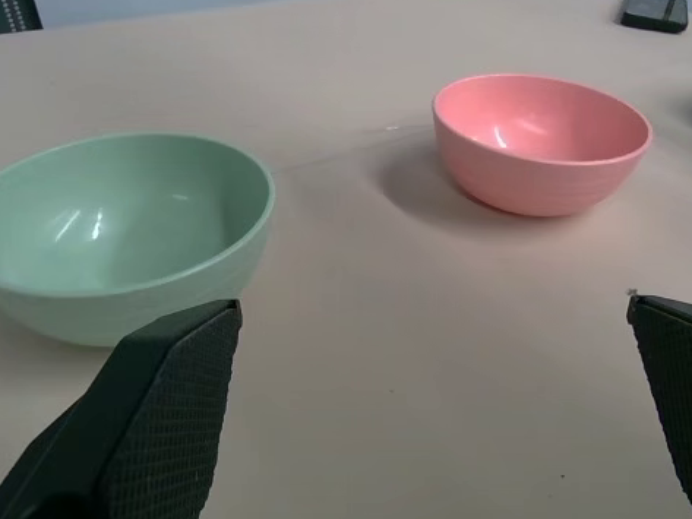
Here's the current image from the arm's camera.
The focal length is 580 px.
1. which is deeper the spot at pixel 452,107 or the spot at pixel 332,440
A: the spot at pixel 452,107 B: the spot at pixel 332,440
A
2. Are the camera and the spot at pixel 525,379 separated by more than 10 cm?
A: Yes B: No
A
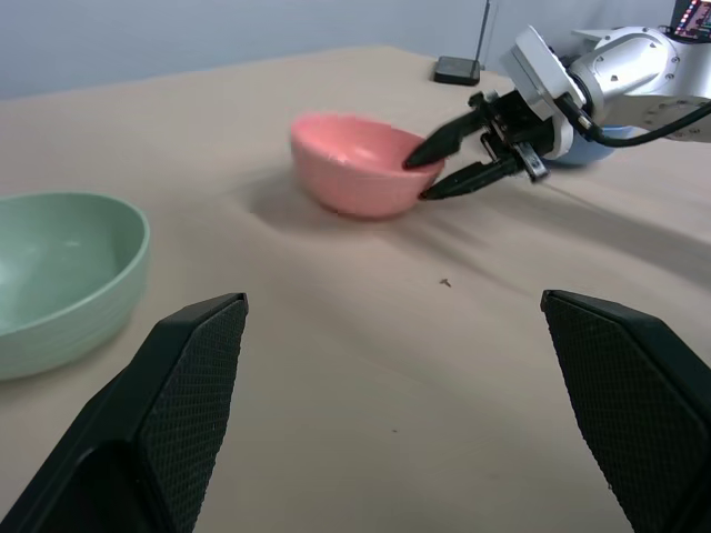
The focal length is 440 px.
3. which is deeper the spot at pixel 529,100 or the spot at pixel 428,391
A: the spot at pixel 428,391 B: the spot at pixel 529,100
B
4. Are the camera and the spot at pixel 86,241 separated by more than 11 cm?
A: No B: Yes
B
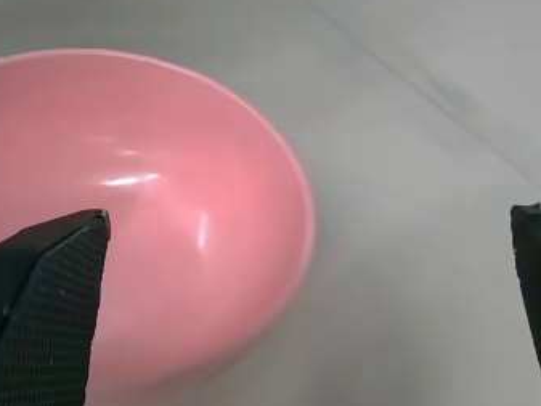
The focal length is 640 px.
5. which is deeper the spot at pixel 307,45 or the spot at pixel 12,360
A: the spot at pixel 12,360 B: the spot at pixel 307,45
B
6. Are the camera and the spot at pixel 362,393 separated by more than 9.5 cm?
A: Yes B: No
A
